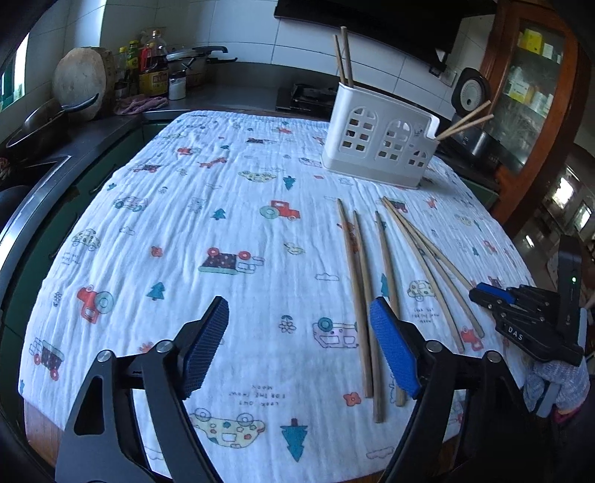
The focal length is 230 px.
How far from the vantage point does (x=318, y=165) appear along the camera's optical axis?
1.222 feet

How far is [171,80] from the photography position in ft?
1.85

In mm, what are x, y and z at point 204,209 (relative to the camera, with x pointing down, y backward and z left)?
(-35, -243, 109)

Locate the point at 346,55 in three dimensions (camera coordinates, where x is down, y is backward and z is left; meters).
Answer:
(-0.243, -0.225, -0.060)

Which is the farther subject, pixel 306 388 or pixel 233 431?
pixel 306 388

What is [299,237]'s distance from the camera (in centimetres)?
24.2

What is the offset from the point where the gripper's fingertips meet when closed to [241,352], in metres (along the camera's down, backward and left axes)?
(0.046, -0.018, 0.042)

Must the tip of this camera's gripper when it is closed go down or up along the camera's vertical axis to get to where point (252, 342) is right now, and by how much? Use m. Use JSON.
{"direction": "down", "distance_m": 0.041}

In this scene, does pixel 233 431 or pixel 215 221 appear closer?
pixel 233 431

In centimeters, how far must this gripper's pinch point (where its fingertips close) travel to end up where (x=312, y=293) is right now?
6.9

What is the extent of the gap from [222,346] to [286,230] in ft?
0.45

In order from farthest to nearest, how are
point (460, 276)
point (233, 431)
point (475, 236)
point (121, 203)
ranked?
point (475, 236), point (460, 276), point (121, 203), point (233, 431)

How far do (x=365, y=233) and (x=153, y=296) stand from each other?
0.772 ft

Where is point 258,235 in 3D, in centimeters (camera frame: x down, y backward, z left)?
(-0.5, -23.1, 4.3)

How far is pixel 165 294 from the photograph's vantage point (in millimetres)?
163

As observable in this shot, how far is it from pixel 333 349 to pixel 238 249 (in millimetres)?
125

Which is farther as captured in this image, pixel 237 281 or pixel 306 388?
pixel 237 281

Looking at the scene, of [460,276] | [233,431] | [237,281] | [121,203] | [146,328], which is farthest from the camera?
[460,276]

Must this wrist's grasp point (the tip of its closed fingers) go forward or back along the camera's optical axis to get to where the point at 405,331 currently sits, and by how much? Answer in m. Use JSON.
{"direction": "back", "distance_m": 0.047}

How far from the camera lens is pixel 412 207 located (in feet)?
1.10

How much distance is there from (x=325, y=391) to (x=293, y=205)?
20.6 centimetres

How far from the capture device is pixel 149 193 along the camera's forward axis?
0.792 feet

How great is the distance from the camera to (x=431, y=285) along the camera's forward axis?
0.23m

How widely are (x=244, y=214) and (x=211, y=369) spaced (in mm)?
166

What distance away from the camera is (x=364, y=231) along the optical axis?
26.9 centimetres

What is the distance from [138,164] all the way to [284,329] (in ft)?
1.08

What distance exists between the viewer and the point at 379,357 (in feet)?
0.54
